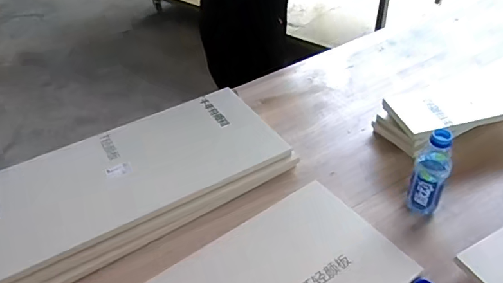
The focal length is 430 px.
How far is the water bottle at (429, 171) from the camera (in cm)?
86.3
